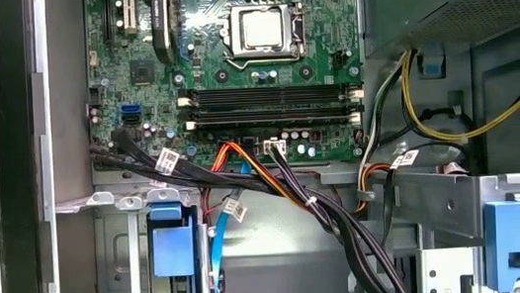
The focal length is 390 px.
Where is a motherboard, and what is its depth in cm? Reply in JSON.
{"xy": [224, 39], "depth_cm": 34.8}
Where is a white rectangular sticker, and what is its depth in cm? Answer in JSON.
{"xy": [167, 161], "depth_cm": 28.0}
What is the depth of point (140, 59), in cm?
34.9
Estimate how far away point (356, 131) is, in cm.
34.6
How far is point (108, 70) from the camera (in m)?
0.349
